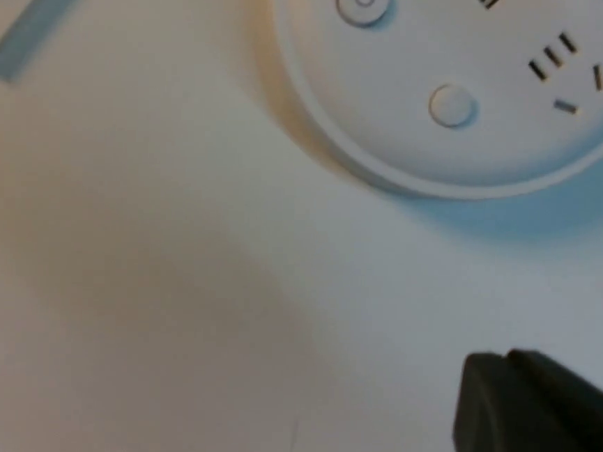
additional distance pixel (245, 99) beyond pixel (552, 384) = 125 millimetres.
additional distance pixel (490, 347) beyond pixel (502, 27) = 35 millimetres.
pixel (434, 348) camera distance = 231 millimetres.
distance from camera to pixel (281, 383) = 226 millimetres.
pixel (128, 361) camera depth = 221 millimetres.
